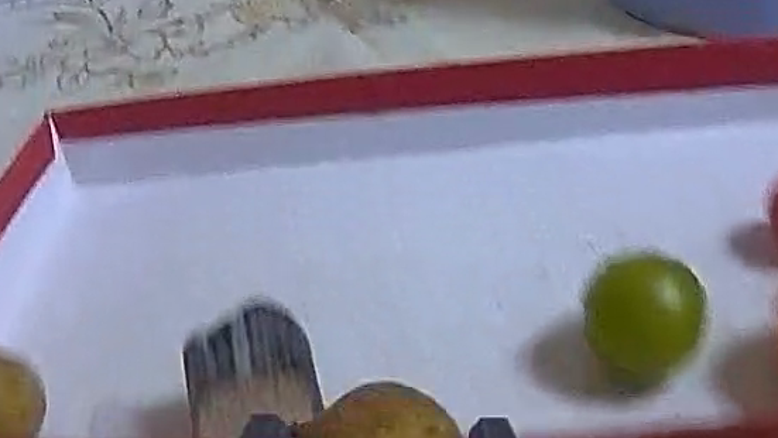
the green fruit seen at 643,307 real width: 32 millimeters.
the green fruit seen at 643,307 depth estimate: 266 millimeters.
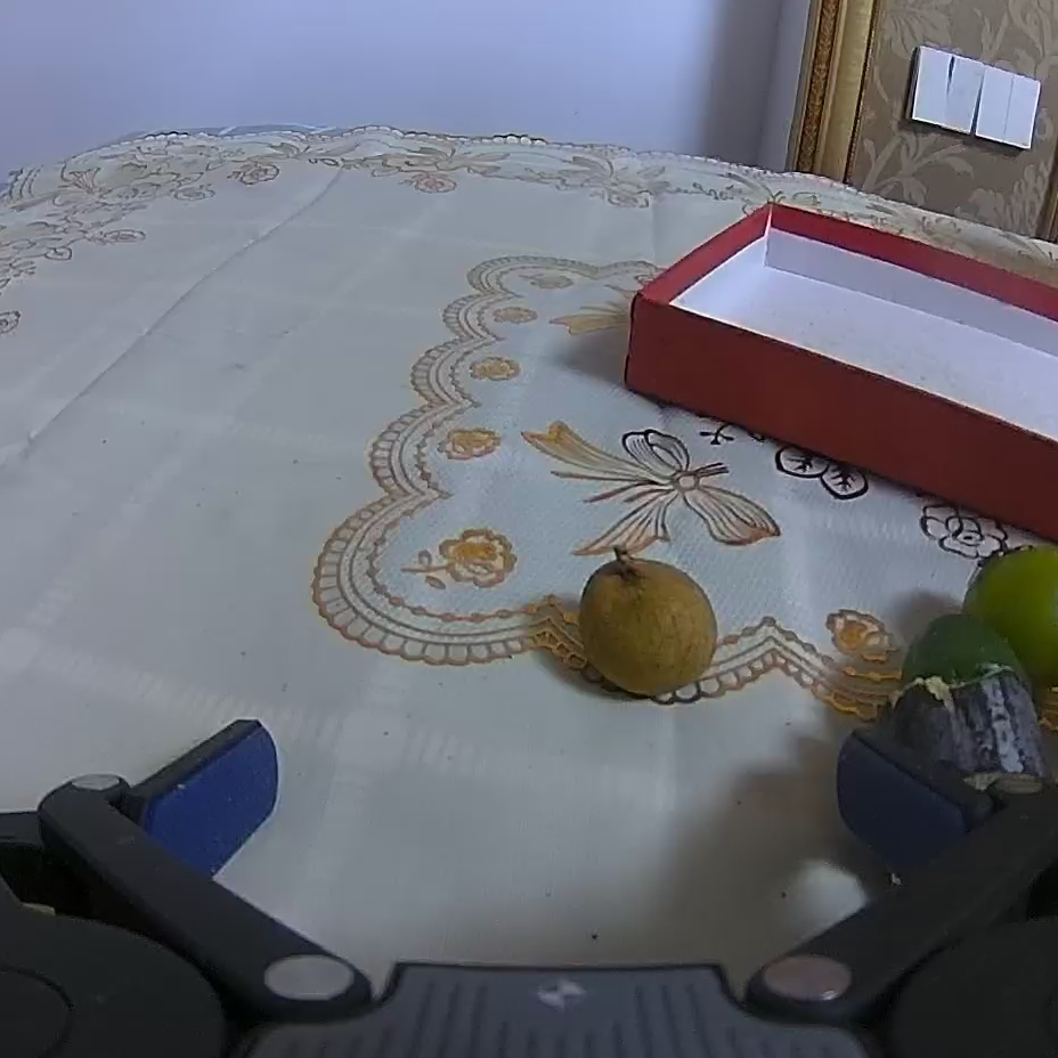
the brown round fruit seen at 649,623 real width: 29 millimeters.
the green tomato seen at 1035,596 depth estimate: 174 millimeters.
